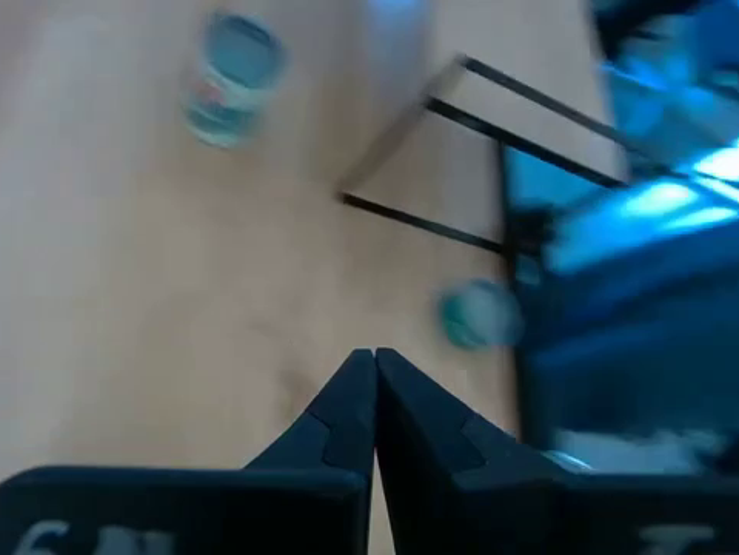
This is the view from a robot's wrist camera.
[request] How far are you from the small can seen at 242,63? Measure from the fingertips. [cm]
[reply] Roughly 32.8 centimetres.
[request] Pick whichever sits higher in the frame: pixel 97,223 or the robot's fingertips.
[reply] Pixel 97,223.
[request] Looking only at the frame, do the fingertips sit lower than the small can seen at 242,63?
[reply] Yes.
